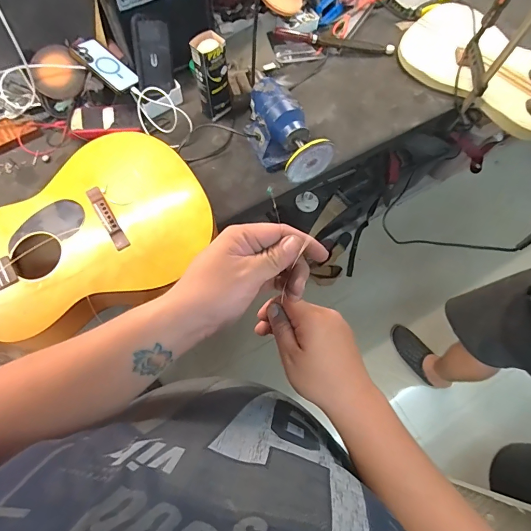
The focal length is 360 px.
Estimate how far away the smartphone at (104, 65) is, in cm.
87.1
